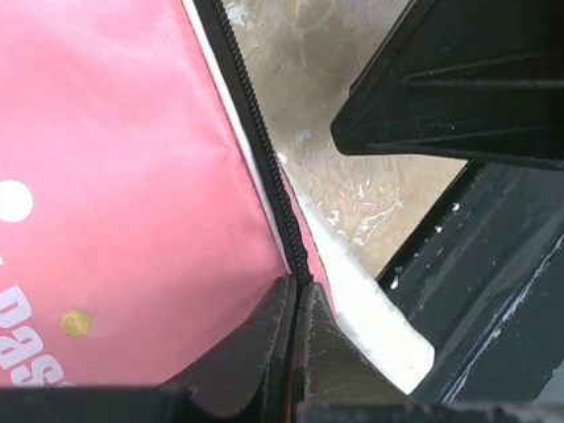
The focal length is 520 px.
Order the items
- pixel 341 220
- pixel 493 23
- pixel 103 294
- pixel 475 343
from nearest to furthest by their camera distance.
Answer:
pixel 493 23, pixel 103 294, pixel 341 220, pixel 475 343

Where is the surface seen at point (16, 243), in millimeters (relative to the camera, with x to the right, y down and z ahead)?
(-73, 9, 148)

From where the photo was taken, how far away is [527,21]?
0.121 meters

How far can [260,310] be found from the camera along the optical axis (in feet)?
0.380

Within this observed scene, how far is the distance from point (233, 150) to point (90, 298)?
0.193ft

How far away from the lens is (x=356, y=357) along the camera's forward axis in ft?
0.294

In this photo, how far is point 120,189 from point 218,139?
0.030 meters

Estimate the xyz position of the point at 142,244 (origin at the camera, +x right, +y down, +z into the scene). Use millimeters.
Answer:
(-39, 9, 149)

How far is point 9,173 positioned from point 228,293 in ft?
0.222

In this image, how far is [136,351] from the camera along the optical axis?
0.507 ft

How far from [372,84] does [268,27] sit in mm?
75

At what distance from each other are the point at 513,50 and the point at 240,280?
97mm

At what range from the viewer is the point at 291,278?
0.470ft

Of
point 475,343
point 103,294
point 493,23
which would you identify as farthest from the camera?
point 475,343

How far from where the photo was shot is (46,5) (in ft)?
0.453

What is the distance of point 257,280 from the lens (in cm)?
14.9

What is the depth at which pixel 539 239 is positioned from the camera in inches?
10.07

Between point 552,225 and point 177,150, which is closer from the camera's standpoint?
point 177,150

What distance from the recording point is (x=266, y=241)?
0.483 ft

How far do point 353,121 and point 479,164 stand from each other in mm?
112

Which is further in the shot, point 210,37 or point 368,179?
point 368,179

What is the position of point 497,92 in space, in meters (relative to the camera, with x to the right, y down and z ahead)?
(0.059, -0.032, 0.135)

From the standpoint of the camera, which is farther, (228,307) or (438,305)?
(438,305)
